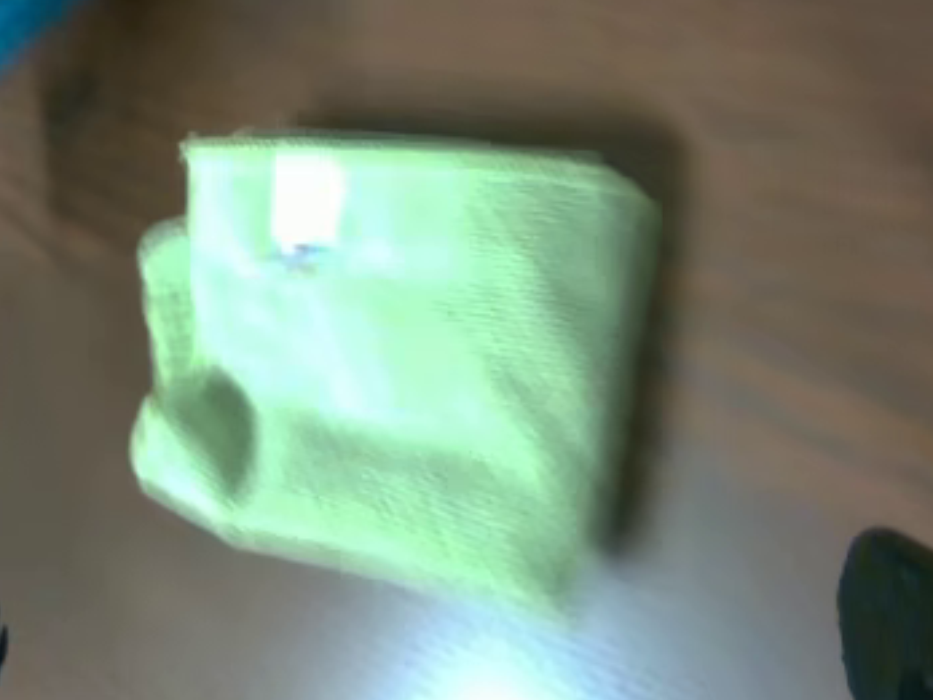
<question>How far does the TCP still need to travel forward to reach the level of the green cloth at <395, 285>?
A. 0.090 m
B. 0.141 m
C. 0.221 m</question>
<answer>B. 0.141 m</answer>
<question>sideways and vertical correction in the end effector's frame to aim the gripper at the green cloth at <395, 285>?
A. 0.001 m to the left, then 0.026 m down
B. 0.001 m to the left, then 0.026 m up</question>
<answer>A. 0.001 m to the left, then 0.026 m down</answer>
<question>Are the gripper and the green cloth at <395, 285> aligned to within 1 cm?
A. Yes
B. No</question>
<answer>B. No</answer>
